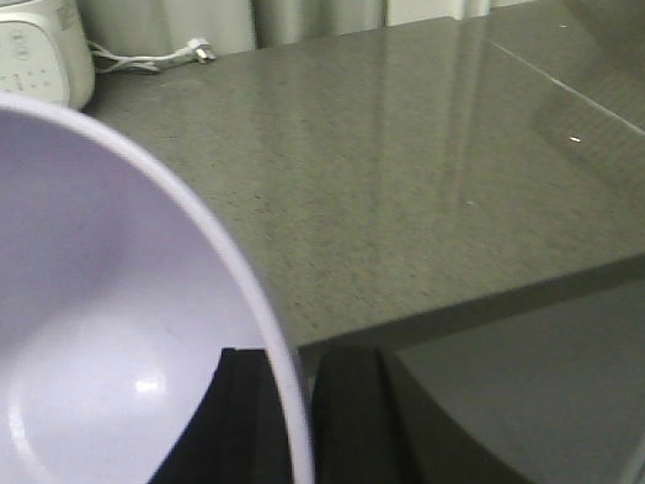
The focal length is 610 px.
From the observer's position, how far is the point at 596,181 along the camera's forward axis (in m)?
0.660

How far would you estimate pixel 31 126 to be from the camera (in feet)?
0.367

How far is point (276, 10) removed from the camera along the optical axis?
0.979 m

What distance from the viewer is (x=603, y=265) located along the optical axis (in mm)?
557

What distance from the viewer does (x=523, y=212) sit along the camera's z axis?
2.040ft

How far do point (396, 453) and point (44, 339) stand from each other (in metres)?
0.110

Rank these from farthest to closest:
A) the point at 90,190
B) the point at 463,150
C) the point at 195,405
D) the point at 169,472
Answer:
the point at 463,150, the point at 195,405, the point at 90,190, the point at 169,472

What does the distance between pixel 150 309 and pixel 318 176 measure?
21.57 inches

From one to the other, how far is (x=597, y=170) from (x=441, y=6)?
1.655ft

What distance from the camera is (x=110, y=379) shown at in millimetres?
158

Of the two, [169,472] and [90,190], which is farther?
[90,190]

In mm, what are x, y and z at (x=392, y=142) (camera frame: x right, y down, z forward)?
(85, -121, 744)

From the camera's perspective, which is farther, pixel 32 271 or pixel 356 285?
pixel 356 285

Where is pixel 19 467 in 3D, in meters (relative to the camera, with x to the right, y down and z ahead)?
(-0.078, 0.058, 0.158)

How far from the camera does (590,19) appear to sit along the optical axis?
3.331 feet

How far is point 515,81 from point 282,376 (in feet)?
2.757

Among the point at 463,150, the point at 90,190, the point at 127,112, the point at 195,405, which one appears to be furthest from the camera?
the point at 127,112

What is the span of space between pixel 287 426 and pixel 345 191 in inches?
22.84

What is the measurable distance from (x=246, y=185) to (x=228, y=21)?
1.296ft

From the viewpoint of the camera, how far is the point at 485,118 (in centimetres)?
77.5

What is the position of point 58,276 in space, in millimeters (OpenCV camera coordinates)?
(-66, 9, 151)

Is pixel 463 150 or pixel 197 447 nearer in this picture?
pixel 197 447

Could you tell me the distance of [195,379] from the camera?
0.150m
